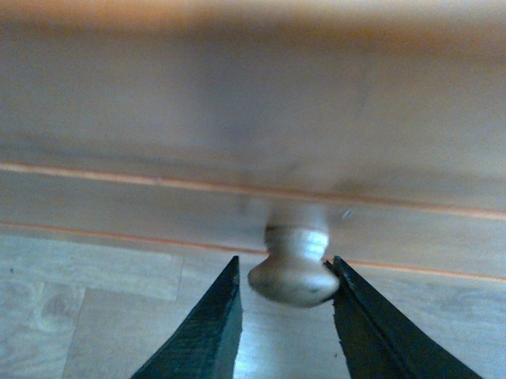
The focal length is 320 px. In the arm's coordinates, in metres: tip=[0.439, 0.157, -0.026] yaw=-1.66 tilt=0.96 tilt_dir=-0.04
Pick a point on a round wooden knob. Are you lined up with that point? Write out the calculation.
Round wooden knob: at (294, 272)
Spot straight below the gripper: (278, 263)
Offset right in the picture ≈ 0.004 m
Offset up in the picture ≈ -0.007 m
Picture right, in the arm's axes = (cos(yaw), sin(yaw)) = (cos(-1.66), sin(-1.66)) = (-0.089, -0.996)
Picture up, in the arm's axes = (-sin(yaw), cos(yaw)) = (0.996, -0.089)
Move = offset right × picture right + offset up × picture up = 0.004 × (-0.089, -0.996) + (-0.007) × (0.996, -0.089) = (-0.007, -0.003) m
New position = tip + move = (0.439, 0.157) + (-0.007, -0.003) = (0.432, 0.154) m
Length of the move = √((-0.007)² + (-0.003)²) = 0.008 m
Lined up (within 0.02 m)? 0.008 < 0.02, so yes
